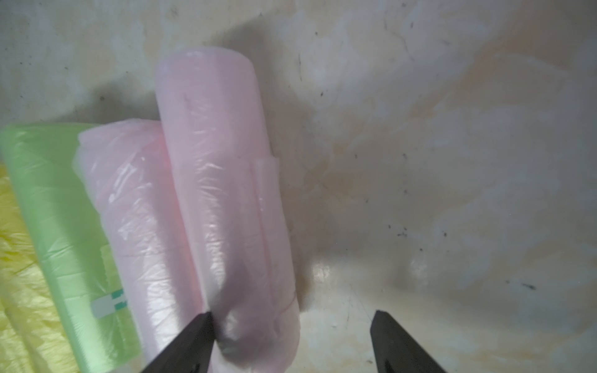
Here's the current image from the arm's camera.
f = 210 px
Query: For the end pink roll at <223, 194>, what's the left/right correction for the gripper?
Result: 1.1 inches left
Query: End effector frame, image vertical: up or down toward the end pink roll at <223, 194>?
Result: up
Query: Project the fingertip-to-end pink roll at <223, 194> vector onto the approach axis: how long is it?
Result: 0.4 inches
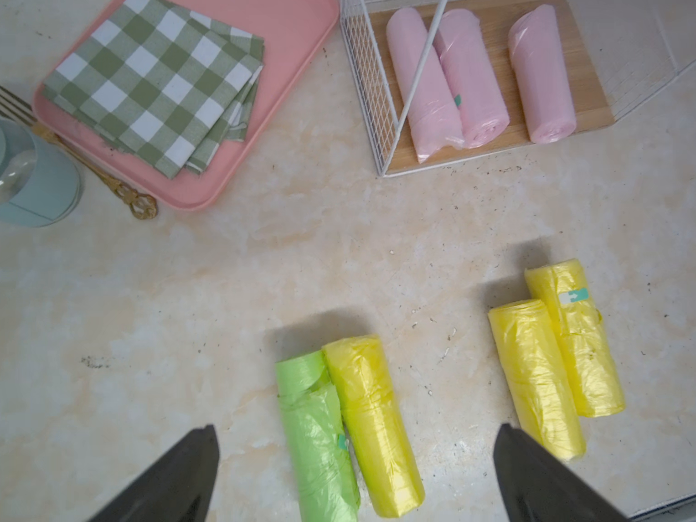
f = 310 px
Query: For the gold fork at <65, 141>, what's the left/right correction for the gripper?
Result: 11.4 inches left
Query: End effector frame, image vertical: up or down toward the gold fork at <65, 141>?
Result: up
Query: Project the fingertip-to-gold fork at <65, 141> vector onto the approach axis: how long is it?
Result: 10.7 inches
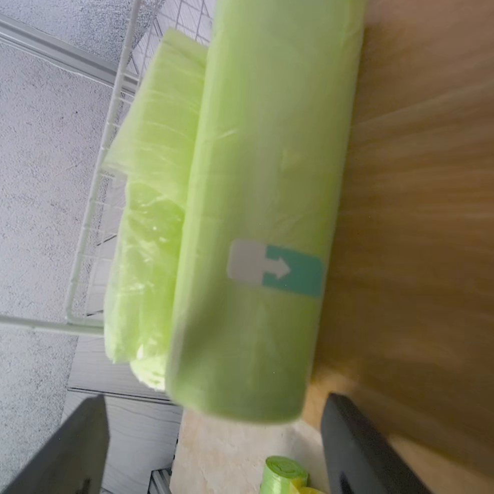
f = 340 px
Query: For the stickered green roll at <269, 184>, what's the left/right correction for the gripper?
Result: 0.5 inches right
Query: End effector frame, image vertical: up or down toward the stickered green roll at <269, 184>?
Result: up
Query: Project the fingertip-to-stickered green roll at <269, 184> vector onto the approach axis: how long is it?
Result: 0.9 inches
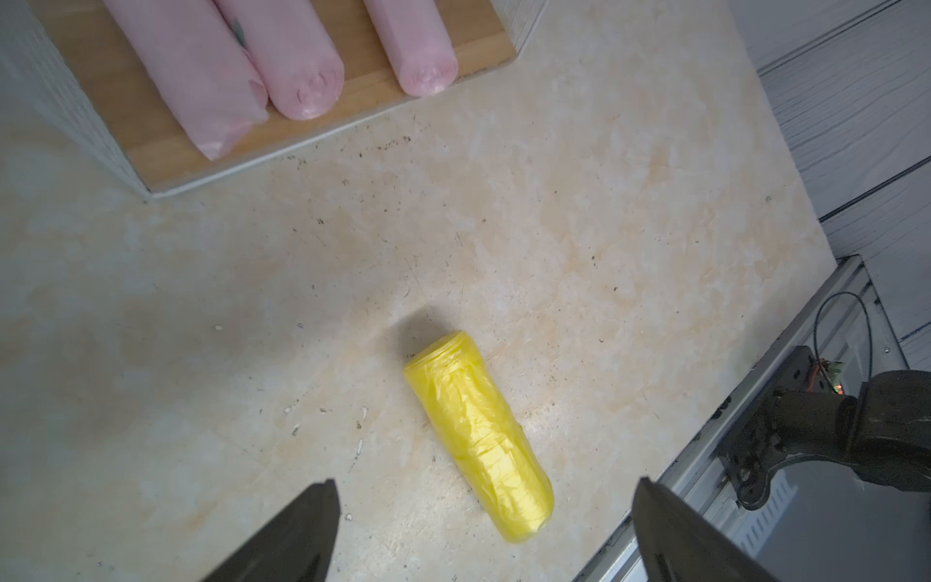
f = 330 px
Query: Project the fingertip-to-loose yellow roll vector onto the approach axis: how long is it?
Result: 4.7 inches
